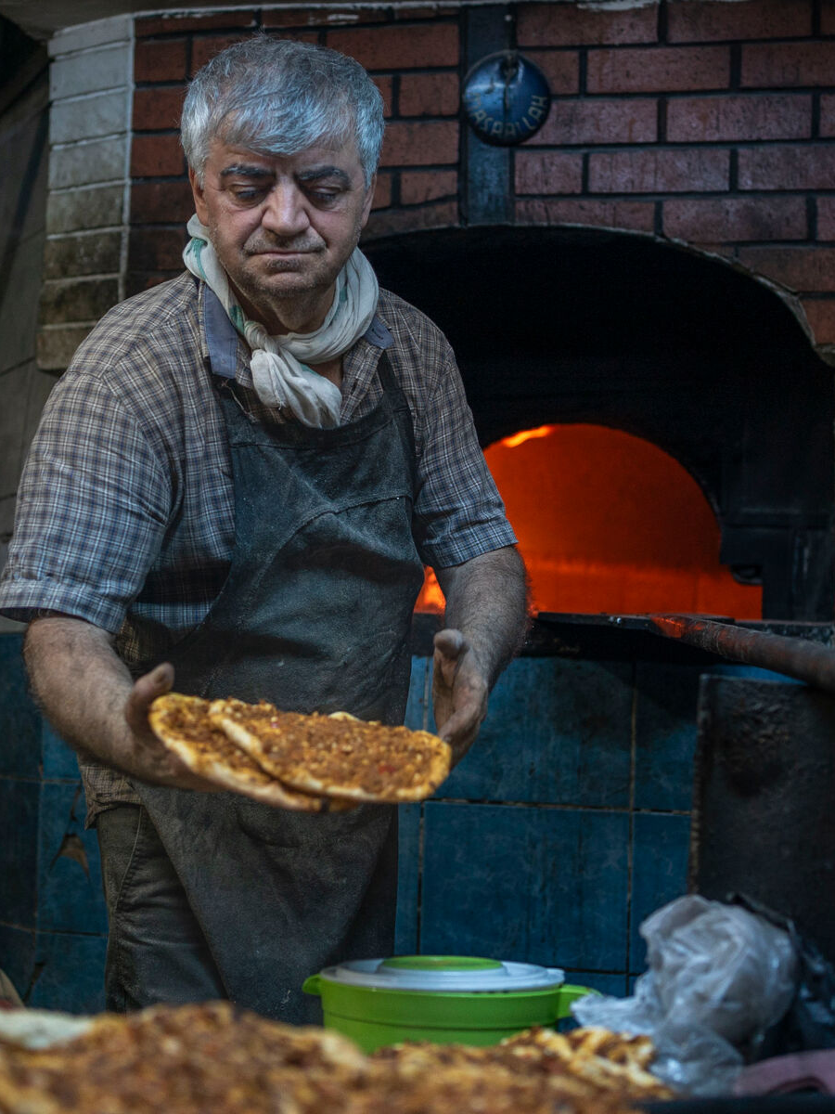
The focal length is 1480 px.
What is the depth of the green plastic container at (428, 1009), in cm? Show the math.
Endpoints: (322, 1007), (591, 991)
Real size ~ 28.7 cm
Size in pixels = sqrt((591 - 322)**2 + (1007 - 991)**2) = 269 px
Distance = focal length * real size / size in pixels = 1480 * 28.7 / 269 = 157.9 cm
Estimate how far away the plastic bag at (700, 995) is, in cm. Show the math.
Endpoints: (770, 923), (657, 1077)
Real size ~ 18.8 cm
Size in pixels = sqrt((770 - 657)**2 + (1077 - 923)**2) = 191 px
Distance = focal length * real size / size in pixels = 1480 * 18.8 / 191 = 145.7 cm
